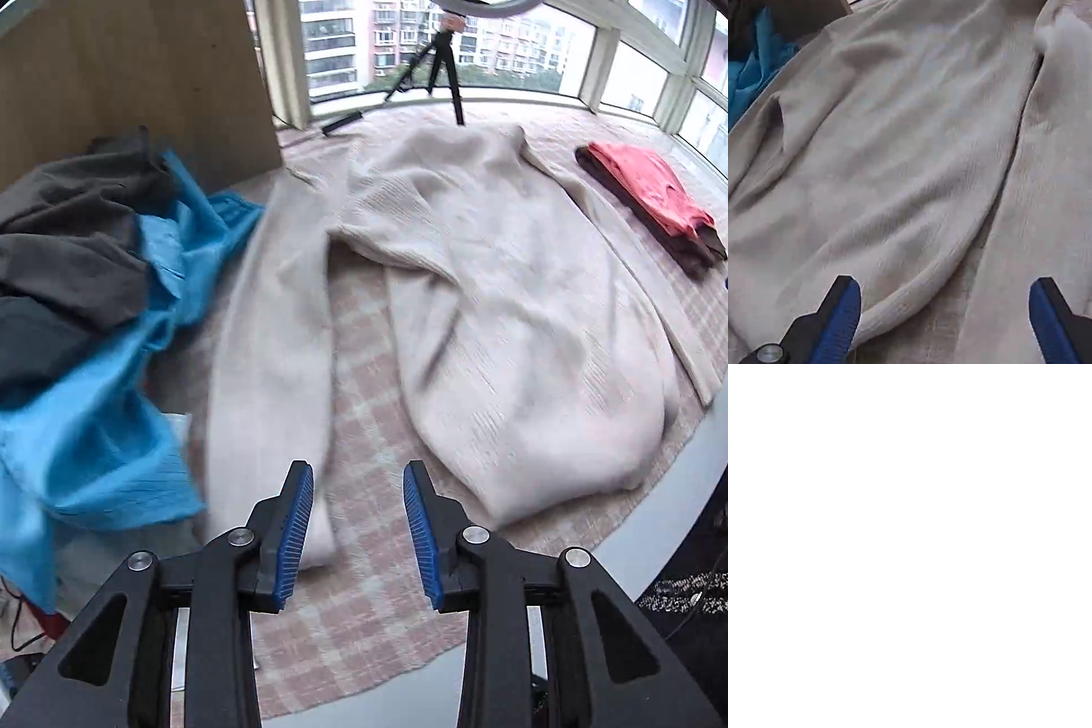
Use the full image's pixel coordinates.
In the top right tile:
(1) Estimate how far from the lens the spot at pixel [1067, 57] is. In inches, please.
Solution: 11.1 in
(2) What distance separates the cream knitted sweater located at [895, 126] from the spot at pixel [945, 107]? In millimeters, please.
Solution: 56 mm
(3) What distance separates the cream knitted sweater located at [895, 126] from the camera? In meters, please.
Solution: 0.374 m
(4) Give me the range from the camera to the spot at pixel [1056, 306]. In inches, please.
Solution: 3.6 in
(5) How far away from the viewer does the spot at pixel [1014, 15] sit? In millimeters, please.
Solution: 363 mm
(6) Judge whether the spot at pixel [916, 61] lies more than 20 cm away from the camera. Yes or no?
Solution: yes
